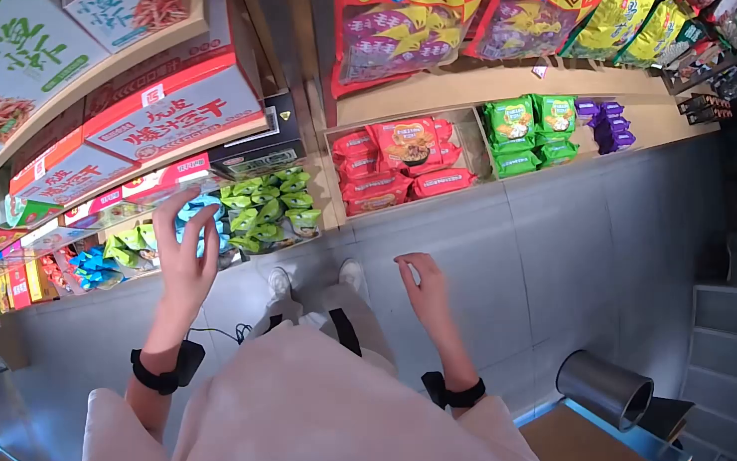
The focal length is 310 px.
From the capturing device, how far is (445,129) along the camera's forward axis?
757 millimetres

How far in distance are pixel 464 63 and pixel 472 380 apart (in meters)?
0.73

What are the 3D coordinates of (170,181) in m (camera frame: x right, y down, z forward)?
(-0.333, -0.082, 0.436)

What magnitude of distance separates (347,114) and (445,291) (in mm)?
457

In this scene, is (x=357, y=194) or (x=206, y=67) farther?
(x=357, y=194)

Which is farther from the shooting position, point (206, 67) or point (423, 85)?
point (423, 85)

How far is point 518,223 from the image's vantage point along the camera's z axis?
155.4 cm

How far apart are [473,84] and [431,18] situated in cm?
42.7

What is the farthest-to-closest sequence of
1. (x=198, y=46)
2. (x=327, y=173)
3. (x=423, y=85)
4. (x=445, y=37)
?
(x=327, y=173)
(x=423, y=85)
(x=445, y=37)
(x=198, y=46)

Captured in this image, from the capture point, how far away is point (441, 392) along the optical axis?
0.42 metres

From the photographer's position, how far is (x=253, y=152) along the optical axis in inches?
17.85

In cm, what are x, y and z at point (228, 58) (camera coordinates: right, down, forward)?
(-12.9, -16.3, 23.4)

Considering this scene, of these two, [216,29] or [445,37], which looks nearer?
[216,29]

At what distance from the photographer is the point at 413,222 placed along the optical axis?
4.768 feet

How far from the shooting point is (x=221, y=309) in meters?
1.36

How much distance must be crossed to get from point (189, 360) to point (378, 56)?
49.6cm

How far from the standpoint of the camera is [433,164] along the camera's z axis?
2.326 feet

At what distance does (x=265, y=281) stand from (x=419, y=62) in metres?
1.21

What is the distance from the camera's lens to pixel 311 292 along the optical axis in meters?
1.36

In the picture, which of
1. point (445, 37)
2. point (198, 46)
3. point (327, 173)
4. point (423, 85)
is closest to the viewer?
point (198, 46)

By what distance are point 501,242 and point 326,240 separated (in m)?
0.91

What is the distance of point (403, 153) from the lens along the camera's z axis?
0.66 m

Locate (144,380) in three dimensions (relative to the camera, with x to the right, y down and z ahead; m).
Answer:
(-0.265, 0.184, 0.263)
